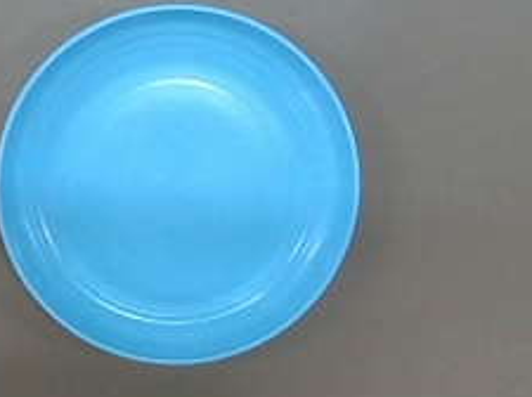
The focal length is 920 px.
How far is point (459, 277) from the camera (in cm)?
54.2
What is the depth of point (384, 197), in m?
0.527
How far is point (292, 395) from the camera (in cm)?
55.9
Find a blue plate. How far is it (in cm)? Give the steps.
Pixel: (180, 185)
Opposite edges: (177, 5), (177, 362)
Size in pixels = 362 − 5 = 357 px
True size ≈ 19.6 cm
Depth = focal length × true size ÷ size in pixels = 920 × 19.6 ÷ 357 = 50.5 cm
